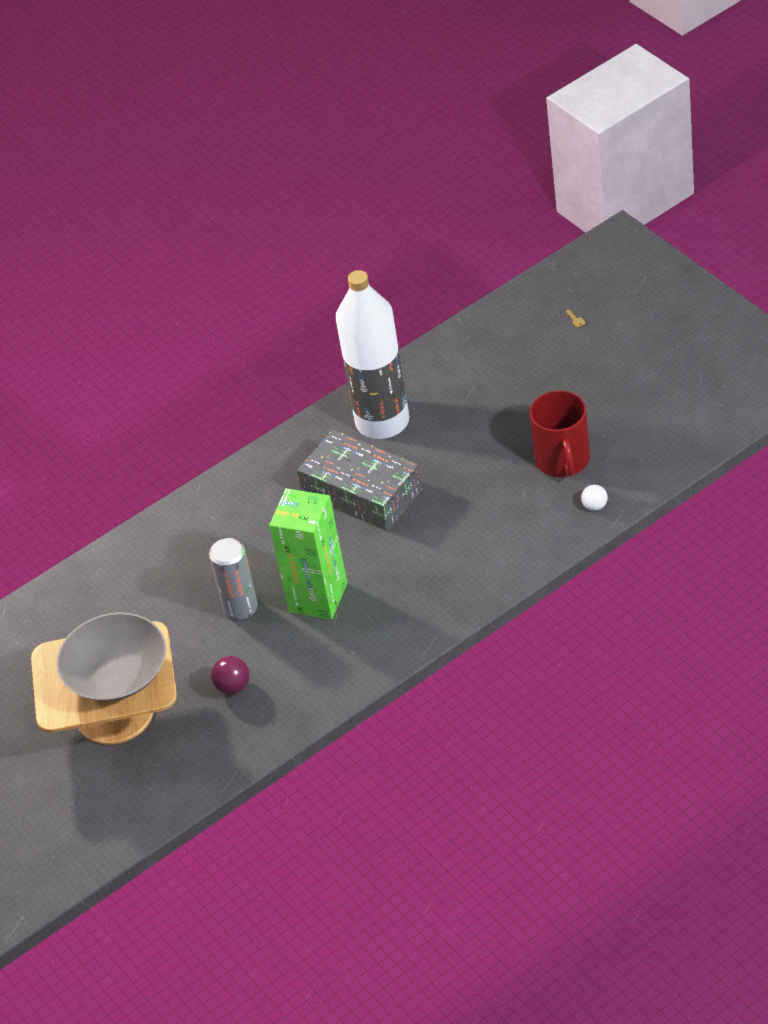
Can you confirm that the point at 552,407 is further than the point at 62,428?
No

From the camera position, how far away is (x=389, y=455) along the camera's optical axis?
4.045 meters

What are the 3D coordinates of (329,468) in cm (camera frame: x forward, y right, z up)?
(404.2, -8.5, 6.8)

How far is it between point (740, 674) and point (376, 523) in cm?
105.0

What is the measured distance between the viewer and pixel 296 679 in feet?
12.615

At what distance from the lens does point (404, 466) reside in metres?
4.026

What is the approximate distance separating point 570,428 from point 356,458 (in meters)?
0.338

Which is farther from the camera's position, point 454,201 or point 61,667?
point 454,201

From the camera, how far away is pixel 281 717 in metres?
3.801

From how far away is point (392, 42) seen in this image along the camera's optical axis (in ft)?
20.214

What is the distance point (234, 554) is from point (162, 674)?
8.49 inches

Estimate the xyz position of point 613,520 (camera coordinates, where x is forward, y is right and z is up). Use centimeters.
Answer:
(397.9, 35.1, -1.3)

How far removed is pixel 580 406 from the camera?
158.53 inches

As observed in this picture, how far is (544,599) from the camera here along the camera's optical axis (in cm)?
496.0

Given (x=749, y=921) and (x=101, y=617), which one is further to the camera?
(x=749, y=921)

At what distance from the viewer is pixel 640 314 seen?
4.273 metres

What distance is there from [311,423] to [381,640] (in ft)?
1.562
